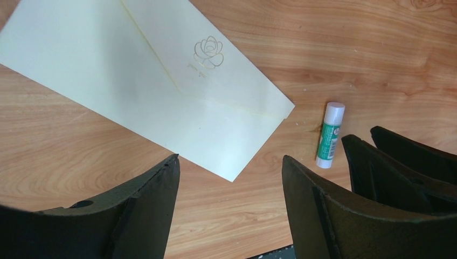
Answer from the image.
Find the depth of the printed rose @ (208, 56). Answer: 0.196 metres
How far must the jaws travel forward to reach the level of the green glue stick @ (335, 107)? Answer: 0.109 metres
What is the projected distance from the fingertips to the envelope @ (150, 67) along the approach direction? Answer: 0.073 metres
